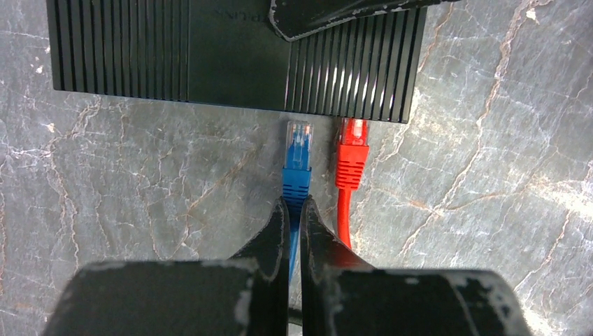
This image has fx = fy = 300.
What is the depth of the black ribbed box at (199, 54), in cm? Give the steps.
True size ≈ 13.8 cm
Endpoints: (51, 47), (417, 65)
Size in pixels = sqrt((417 - 51)^2 + (65 - 47)^2) = 366 px
Depth = focal length * true size / size in pixels = 300 * 13.8 / 366 = 11.3 cm
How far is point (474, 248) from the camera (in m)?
0.167
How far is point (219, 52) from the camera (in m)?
0.115
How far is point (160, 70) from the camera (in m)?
0.115
